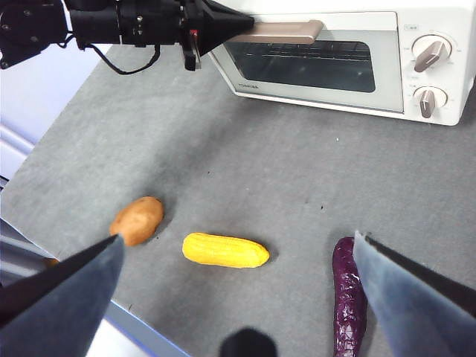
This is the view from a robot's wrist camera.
- Point to an eggplant, then give the depth in millimeters. Don't guess: give "missing" if it isn't shown.
- <349, 298>, 375 mm
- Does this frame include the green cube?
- no
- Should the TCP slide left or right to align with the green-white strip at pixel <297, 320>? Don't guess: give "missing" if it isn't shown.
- missing
